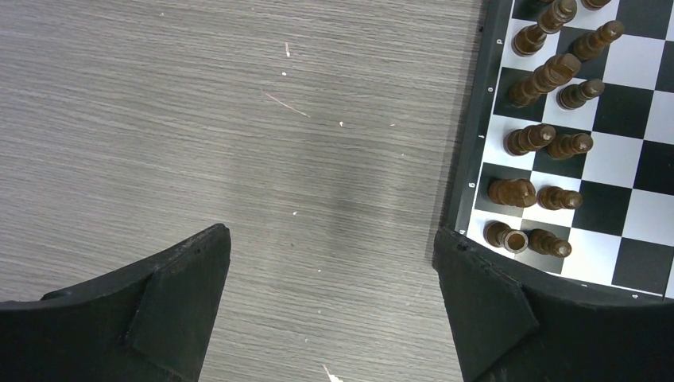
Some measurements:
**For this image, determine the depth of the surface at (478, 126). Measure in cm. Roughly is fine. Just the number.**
22

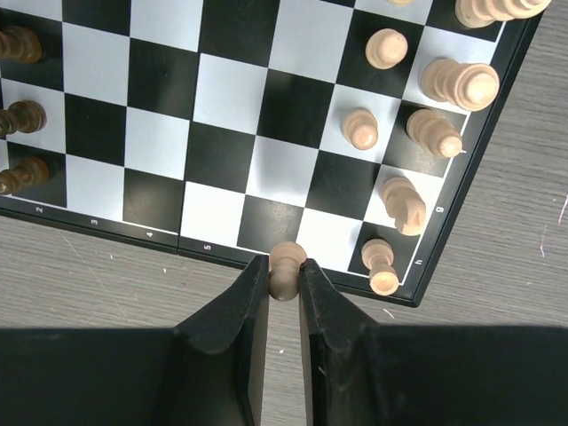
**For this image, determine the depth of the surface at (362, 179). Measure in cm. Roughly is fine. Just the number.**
19

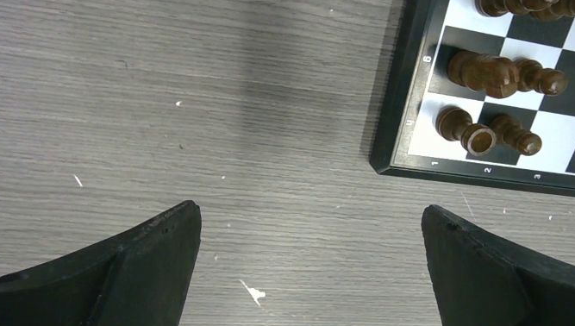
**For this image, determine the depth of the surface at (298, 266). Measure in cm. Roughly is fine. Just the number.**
23

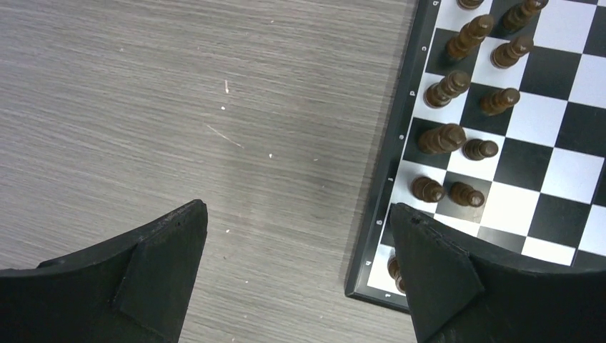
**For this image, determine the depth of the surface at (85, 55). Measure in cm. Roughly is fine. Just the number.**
27

